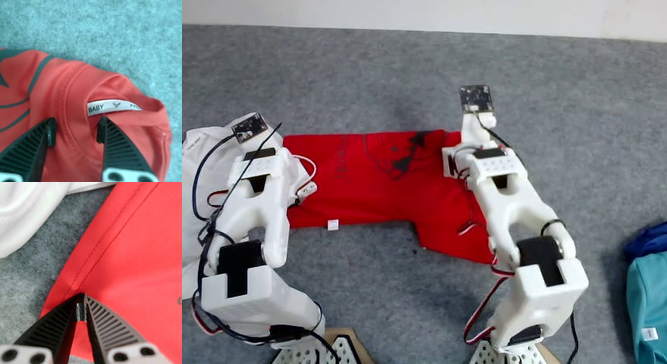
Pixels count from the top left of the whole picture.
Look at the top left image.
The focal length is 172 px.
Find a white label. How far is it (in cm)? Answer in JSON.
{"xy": [119, 106], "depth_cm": 12.3}
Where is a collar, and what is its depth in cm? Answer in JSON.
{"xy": [104, 91], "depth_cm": 12.5}
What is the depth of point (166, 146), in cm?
11.8
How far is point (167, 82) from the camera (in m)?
0.138
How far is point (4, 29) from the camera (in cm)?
14.8
